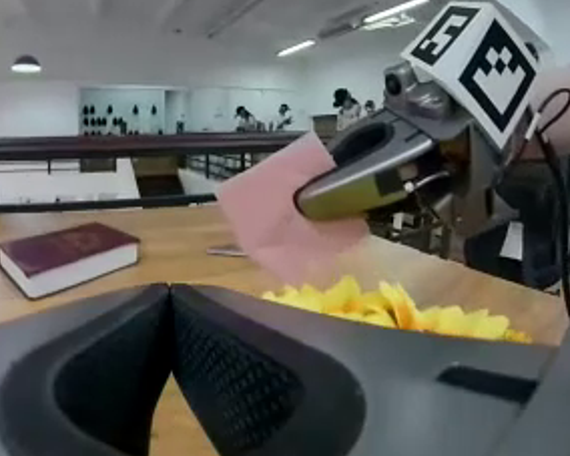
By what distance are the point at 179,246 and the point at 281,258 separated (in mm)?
432

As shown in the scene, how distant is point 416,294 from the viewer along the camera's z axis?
0.54 m

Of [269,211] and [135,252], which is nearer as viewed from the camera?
[269,211]

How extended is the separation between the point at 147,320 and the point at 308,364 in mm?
52

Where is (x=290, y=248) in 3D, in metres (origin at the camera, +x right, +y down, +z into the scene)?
(0.004, 0.016, 0.253)

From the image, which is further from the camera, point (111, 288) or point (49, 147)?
point (49, 147)

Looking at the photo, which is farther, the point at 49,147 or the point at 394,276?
the point at 49,147

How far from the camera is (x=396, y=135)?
8.79 inches

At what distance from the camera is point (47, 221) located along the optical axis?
0.63 m

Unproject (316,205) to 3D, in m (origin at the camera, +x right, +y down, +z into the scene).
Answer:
(0.023, -0.016, 0.236)

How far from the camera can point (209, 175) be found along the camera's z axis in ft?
18.14

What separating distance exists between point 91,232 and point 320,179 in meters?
0.48

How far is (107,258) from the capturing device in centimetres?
45.7

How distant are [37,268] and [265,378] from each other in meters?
0.43

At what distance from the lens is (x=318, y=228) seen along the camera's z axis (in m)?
0.26

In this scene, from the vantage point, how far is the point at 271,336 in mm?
82

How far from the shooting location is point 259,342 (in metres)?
0.08
